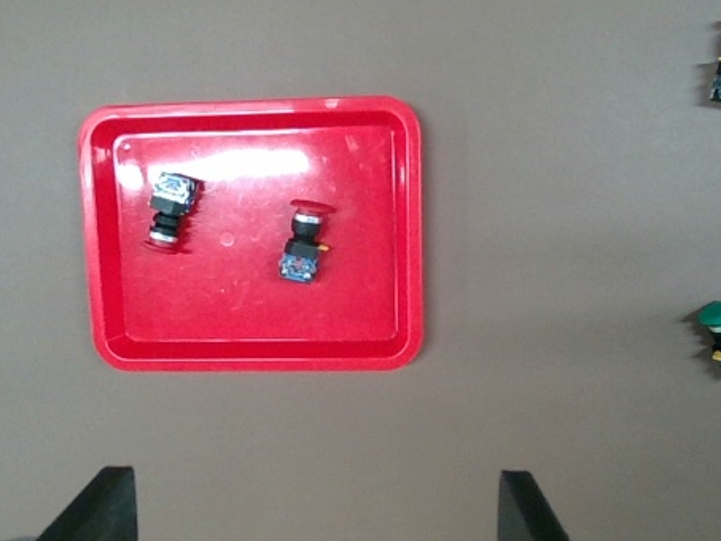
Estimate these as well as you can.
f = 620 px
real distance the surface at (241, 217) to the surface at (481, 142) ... 9.9 inches
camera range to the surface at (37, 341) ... 25.9 inches
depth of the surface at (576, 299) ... 24.5 inches
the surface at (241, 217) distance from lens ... 24.8 inches
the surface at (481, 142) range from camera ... 24.0 inches
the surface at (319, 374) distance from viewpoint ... 25.5 inches
